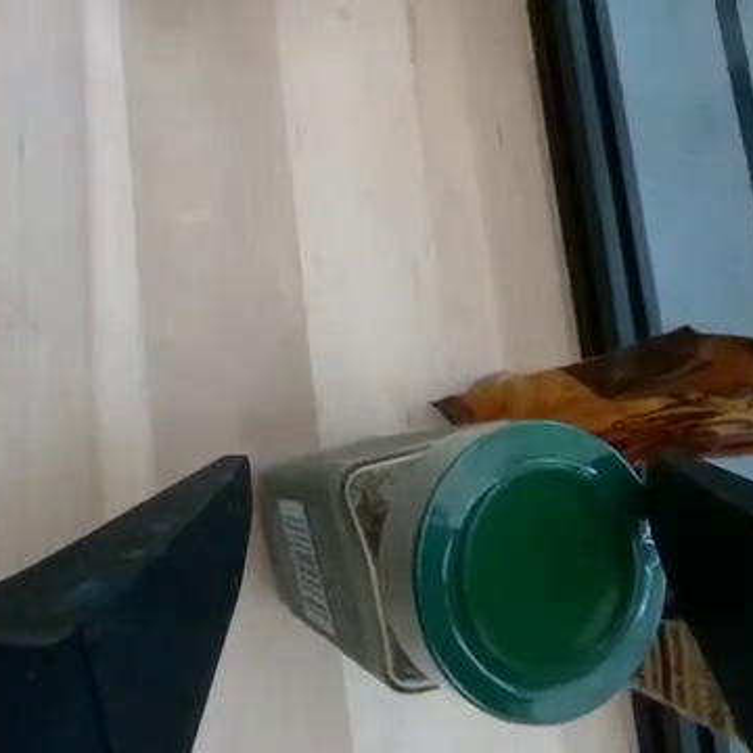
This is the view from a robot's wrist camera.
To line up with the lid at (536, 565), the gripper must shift right.
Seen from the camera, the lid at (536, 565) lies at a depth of 3.7 inches.
